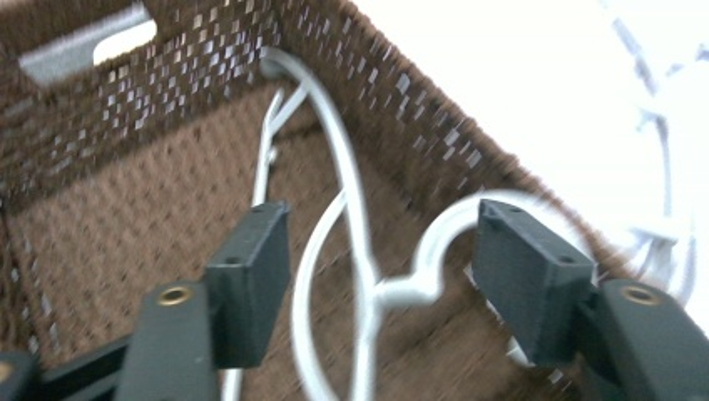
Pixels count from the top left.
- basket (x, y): <305, 199>
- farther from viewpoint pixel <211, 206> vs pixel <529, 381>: pixel <211, 206>
